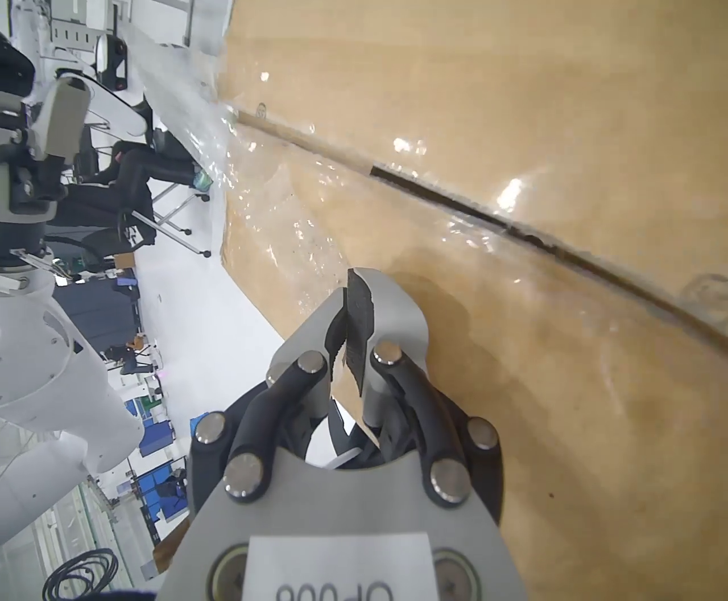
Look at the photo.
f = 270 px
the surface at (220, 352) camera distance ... 101 in
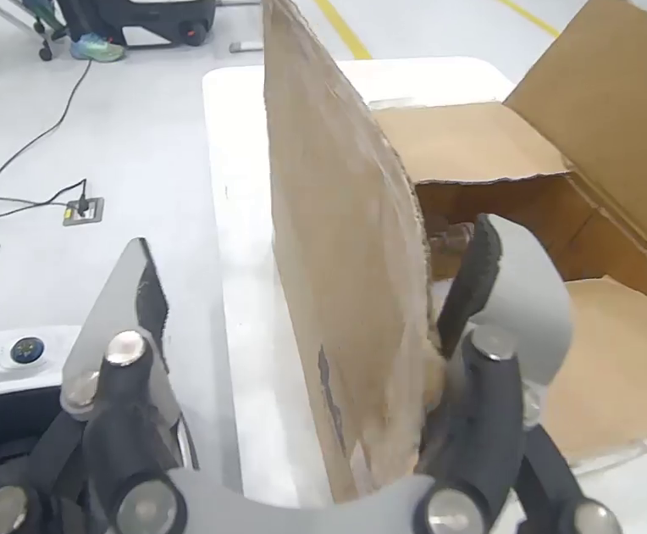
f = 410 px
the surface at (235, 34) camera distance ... 85 in
